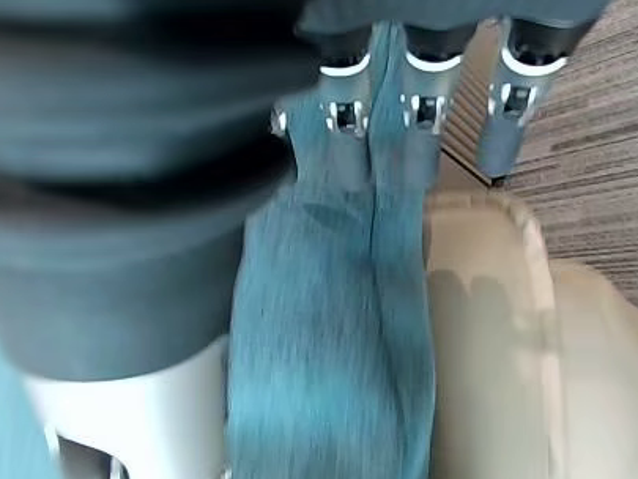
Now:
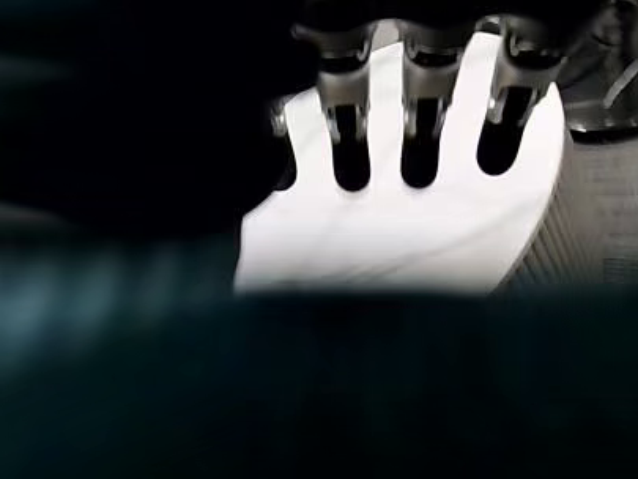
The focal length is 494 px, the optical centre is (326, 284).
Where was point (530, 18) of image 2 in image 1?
on the gripper
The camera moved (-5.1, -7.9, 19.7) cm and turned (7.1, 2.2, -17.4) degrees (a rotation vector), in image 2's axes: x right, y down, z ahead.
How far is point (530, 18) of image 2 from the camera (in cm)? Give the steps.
Same point in image 1: it moves with the camera, so can't triangulate
Estimated depth ≈ 5.3 cm
